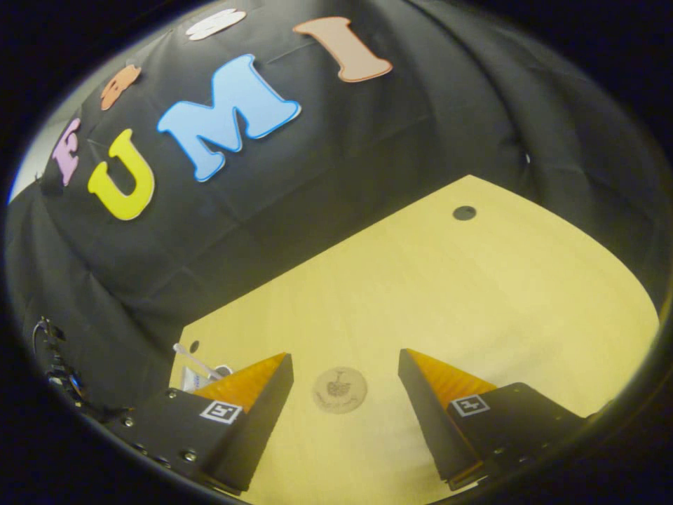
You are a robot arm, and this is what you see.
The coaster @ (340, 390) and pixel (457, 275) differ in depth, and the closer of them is the coaster @ (340, 390).
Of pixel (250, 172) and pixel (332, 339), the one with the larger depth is pixel (250, 172).
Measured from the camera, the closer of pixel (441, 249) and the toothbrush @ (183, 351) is the toothbrush @ (183, 351).
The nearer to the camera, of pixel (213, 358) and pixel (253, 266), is pixel (213, 358).
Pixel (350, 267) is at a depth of 0.550 metres.
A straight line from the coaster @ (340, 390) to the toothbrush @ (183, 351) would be 0.283 metres long.
